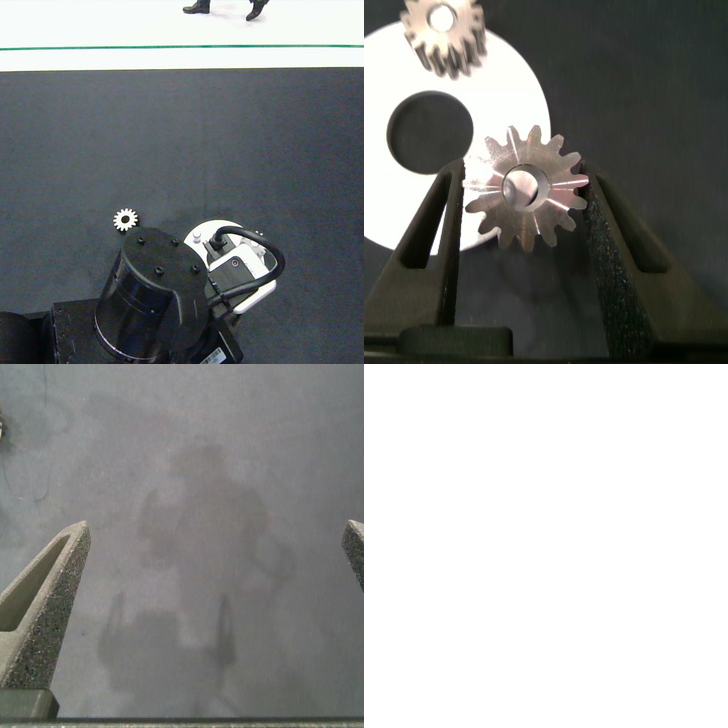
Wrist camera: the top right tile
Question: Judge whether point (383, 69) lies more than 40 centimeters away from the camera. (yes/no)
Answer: no

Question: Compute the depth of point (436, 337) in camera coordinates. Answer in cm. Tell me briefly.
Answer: From the viewpoint of this photo, point (436, 337) is 6 centimeters away.

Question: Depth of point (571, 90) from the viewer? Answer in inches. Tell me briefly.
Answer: Looking through the camera, point (571, 90) is about 8 inches away.

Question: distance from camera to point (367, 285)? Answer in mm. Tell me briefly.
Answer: Point (367, 285) sits 173 millimeters from the camera.

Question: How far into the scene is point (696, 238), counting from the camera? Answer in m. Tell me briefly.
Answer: The depth of point (696, 238) is 0.21 meters.

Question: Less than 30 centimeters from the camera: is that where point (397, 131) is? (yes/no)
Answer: yes

